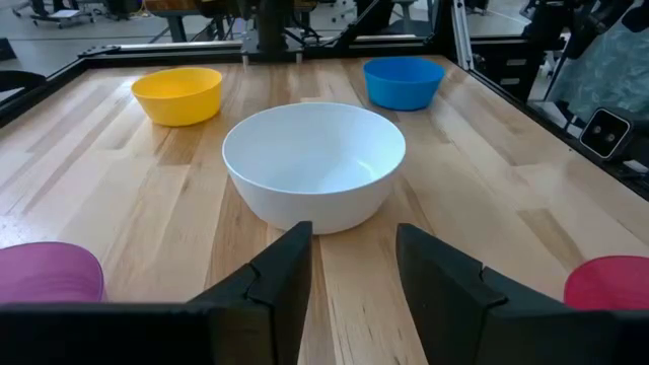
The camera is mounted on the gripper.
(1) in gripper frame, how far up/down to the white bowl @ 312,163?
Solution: 4.5 cm down.
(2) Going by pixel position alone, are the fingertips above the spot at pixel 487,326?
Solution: Yes.
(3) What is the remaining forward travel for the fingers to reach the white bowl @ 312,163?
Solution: ~25.1 cm.
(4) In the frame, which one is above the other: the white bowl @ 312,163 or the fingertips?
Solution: The white bowl @ 312,163.
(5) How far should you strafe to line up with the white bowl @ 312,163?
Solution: 2.7 cm to the left.
